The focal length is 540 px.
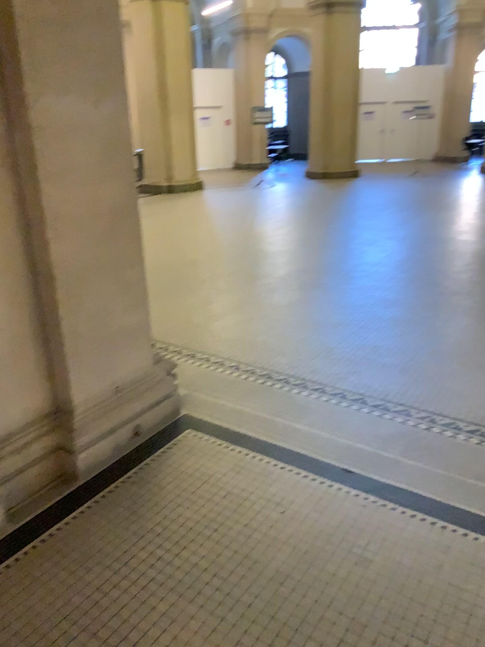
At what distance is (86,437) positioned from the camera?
254 centimetres

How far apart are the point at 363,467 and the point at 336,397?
0.71 m

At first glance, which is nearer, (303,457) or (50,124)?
(50,124)

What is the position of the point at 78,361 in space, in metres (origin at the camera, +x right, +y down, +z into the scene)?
(-0.76, 0.21, 2.50)

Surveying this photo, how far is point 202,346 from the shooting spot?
3.93 m

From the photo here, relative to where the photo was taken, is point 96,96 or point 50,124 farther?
point 96,96

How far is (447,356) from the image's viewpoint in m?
3.66

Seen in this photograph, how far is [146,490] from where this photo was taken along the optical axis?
7.88ft

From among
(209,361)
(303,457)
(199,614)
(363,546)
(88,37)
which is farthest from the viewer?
(209,361)

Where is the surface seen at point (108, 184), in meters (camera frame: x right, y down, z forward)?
(-0.61, -0.61, 2.47)

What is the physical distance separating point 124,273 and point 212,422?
956 mm

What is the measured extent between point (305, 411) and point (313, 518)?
35.0 inches

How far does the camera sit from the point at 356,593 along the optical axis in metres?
1.85

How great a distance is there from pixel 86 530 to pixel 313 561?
0.91 metres

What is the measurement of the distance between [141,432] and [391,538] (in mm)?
1317

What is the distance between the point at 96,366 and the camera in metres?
2.59

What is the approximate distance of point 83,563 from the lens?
6.56 ft

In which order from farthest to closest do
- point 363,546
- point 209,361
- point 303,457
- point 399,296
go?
point 399,296
point 209,361
point 303,457
point 363,546

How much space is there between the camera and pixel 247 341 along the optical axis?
13.1 feet

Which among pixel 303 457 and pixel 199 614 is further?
pixel 303 457

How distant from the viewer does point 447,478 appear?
7.98 ft

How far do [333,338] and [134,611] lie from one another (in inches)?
102

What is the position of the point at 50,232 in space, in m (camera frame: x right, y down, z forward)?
(-0.80, -0.35, 2.24)
